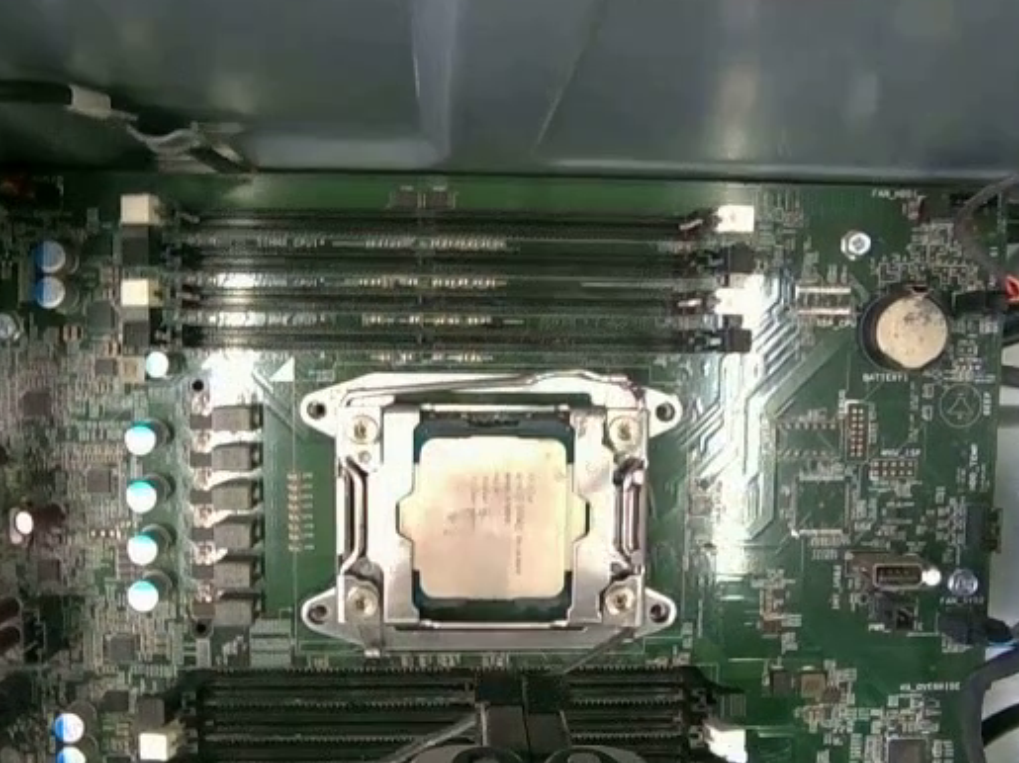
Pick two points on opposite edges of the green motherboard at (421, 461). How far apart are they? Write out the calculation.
Physical span ≈ 15.3 cm
Endpoints: (418, 734), (425, 176)
Span in the image = √((425 - 418)² + (734 - 176)²) = 558 px
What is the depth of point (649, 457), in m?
0.218
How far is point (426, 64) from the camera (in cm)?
14.2
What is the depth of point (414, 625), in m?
0.214
